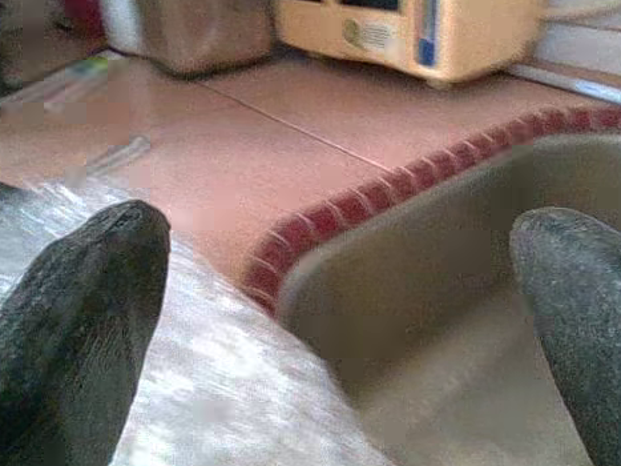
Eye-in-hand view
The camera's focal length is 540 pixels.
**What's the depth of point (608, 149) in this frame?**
Estimated at 366 mm.

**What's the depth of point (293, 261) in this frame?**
Estimated at 261 mm.

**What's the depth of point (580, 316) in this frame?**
Estimated at 76 mm.

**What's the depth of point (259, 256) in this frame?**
Estimated at 251 mm.

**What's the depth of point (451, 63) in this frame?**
Estimated at 375 mm.

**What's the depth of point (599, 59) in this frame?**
Estimated at 437 mm.

